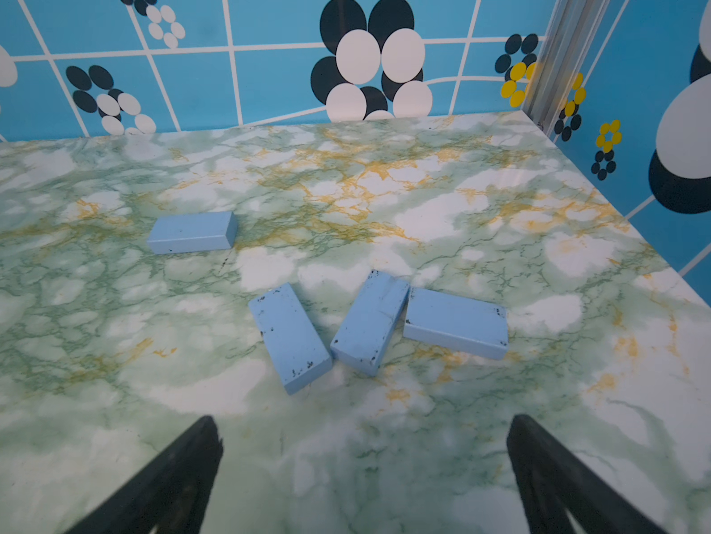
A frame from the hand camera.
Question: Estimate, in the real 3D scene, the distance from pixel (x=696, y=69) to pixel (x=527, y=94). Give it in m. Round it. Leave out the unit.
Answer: 0.19

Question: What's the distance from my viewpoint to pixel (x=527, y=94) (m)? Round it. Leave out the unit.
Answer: 0.43

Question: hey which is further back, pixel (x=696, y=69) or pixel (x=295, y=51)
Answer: pixel (x=295, y=51)

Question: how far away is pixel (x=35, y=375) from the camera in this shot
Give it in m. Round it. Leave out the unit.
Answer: 0.18

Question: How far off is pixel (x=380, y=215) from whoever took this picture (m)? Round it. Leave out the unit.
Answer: 0.27

